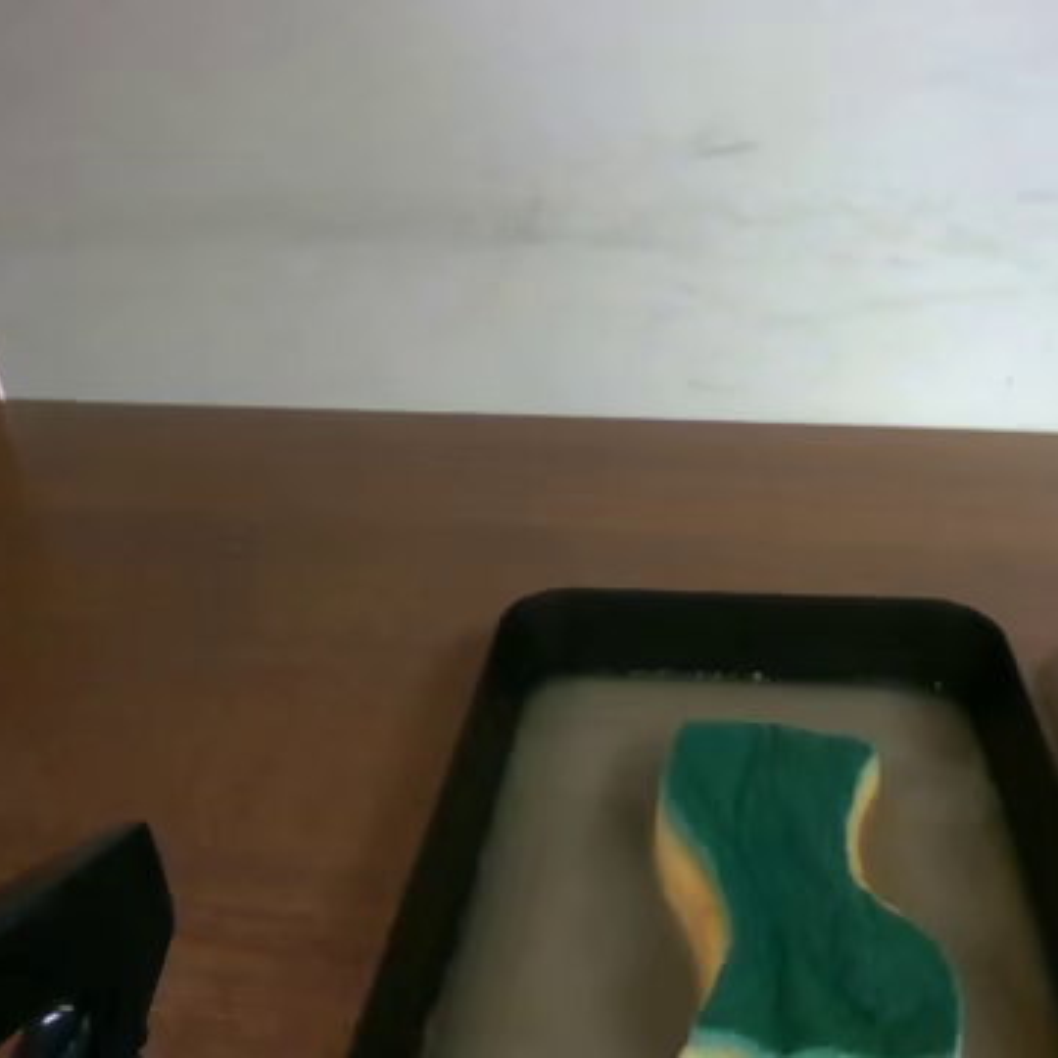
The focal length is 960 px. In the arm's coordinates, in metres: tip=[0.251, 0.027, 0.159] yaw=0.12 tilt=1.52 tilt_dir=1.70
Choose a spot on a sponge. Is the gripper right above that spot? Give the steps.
Sponge: at (794, 889)
Where the gripper would land: below the picture
Gap right in the picture ≈ 0.041 m
Gap up in the picture ≈ 0.115 m
Picture right, in the arm's axes = (cos(yaw), sin(yaw)) = (cos(0.12), sin(0.12)) = (0.993, 0.120)
Picture up, in the arm's axes = (-sin(yaw), cos(yaw)) = (-0.120, 0.993)
Move = gap right * picture right + gap up * picture up = 0.041 * (0.993, 0.120) + 0.115 * (-0.120, 0.993) = (0.027, 0.119) m
New position = tip + move = (0.251, 0.027) + (0.027, 0.119) = (0.278, 0.146) m
Distance to move = sqrt(0.027^2 + 0.119^2) = 0.122 m
Lined up (within 0.02 m)? 0.122 >= 0.02, so no
